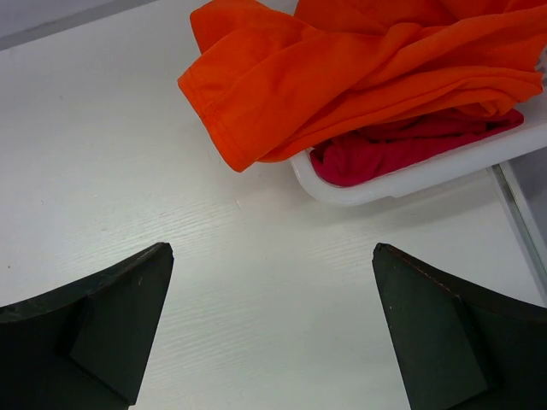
> Were the photo reflected across its vertical midline, where would the basket at (410, 174) end up, right or left?
left
> In a left-to-right mirrored copy of this picture, which half holds the part of the basket at (410, 174): right or left?
left
